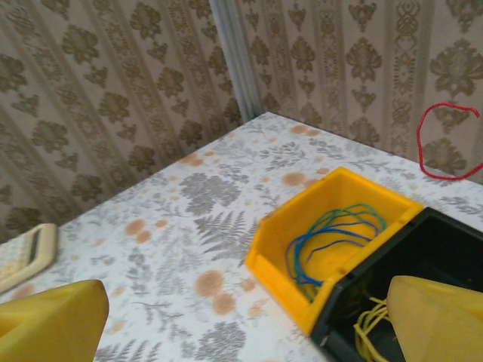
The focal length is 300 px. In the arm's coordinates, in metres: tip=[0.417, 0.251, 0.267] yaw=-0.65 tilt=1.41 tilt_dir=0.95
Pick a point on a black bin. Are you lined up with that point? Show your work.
Black bin: at (453, 227)
Spot straight below the gripper: below the image
Gap right in the image: about 0.174 m
Gap up in the image: about 0.153 m
Image right, in the arm's axes = (cos(yaw), sin(yaw)) = (cos(-0.65), sin(-0.65)) = (0.796, -0.605)
Image up, in the arm's axes = (-sin(yaw), cos(yaw)) = (0.605, 0.796)
Move = gap right * image right + gap up * image up = 0.174 * (0.796, -0.605) + 0.153 * (0.605, 0.796) = (0.231, 0.017) m
Target = tip + move = (0.417, 0.251) + (0.231, 0.017) = (0.648, 0.268) m
Distance to move = sqrt(0.231^2 + 0.017^2) = 0.232 m
Lined up (within 0.02 m)? 0.232 >= 0.02, so no
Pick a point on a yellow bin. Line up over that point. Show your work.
Yellow bin: at (283, 256)
Spot straight below the gripper: below the image
Gap right in the image: about 0.000 m
Gap up in the image: about 0.208 m
Image right, in the arm's axes = (cos(yaw), sin(yaw)) = (cos(-0.65), sin(-0.65)) = (0.796, -0.605)
Image up, in the arm's axes = (-sin(yaw), cos(yaw)) = (0.605, 0.796)
Move = gap right * image right + gap up * image up = 0.000 * (0.796, -0.605) + 0.208 * (0.605, 0.796) = (0.126, 0.166) m
Target = tip + move = (0.417, 0.251) + (0.126, 0.166) = (0.543, 0.417) m
Distance to move = sqrt(0.126^2 + 0.166^2) = 0.208 m
Lined up before the move (within 0.02 m)? 0.208 >= 0.02, so no
